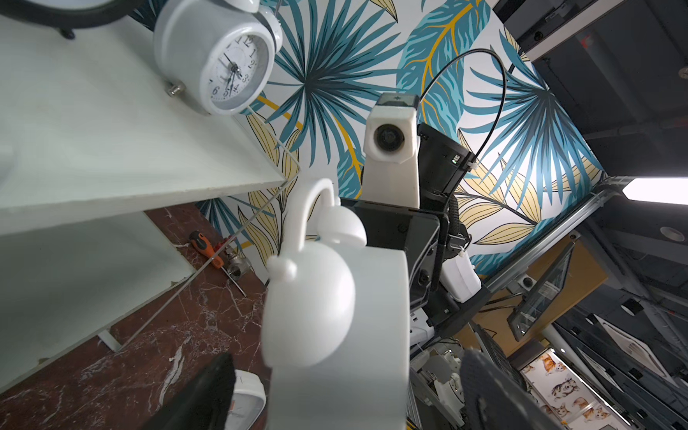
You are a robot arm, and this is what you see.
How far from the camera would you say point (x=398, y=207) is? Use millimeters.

Roughly 208 mm

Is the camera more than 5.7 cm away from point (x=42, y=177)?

Yes

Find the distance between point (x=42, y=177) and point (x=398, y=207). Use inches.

Roughly 7.3 in

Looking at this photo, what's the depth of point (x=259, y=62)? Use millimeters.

Roughly 244 mm

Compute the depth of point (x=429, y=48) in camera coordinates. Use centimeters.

Roughly 69.4 cm

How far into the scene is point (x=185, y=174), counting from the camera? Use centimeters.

Roughly 15.0 cm

